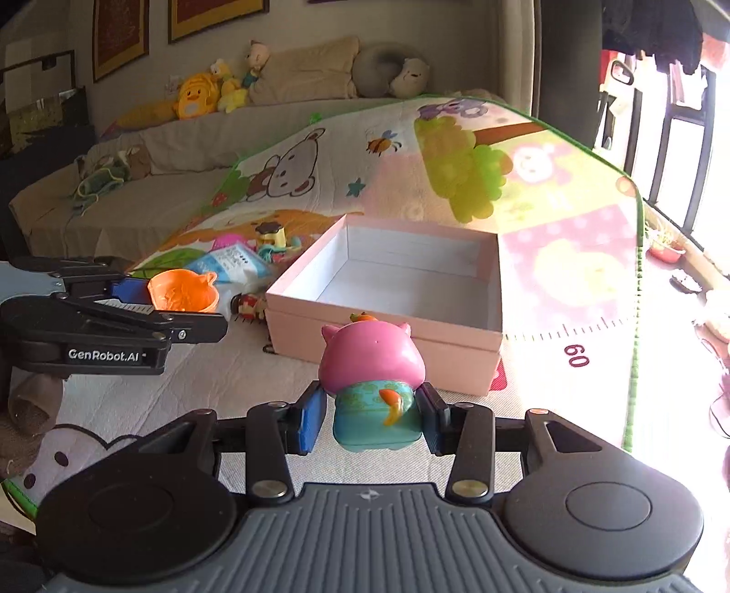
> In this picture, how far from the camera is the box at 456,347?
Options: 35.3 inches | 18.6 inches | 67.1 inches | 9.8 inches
9.8 inches
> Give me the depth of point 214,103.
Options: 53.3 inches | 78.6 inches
53.3 inches
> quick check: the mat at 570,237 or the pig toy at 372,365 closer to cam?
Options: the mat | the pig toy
the pig toy
